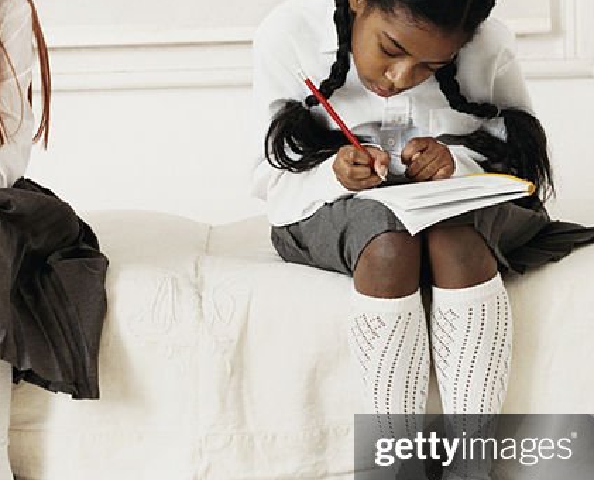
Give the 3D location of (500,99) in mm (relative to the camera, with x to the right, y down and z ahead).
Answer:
(267, -185, 2025)

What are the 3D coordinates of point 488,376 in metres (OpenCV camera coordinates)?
(0.22, 0.16, 1.79)

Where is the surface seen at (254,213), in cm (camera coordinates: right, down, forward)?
(-8, -5, 292)

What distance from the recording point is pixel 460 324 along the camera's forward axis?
1781mm

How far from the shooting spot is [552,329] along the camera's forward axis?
187cm

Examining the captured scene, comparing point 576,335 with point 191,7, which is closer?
point 576,335

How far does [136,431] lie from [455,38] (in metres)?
0.61

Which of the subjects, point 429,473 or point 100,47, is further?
point 100,47

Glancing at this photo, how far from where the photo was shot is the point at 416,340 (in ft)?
5.88

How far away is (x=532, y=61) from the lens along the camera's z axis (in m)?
2.95

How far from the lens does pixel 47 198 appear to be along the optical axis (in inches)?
73.2

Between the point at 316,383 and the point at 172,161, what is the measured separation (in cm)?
112

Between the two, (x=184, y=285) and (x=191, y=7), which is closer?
(x=184, y=285)

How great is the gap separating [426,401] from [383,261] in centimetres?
19

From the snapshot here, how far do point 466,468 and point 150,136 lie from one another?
1270mm

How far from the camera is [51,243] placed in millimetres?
1859

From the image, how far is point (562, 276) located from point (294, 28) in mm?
467

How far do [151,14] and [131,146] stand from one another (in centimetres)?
25

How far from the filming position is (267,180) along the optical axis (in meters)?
1.98

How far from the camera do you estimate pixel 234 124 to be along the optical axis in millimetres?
2890

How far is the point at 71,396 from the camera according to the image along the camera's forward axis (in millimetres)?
1805
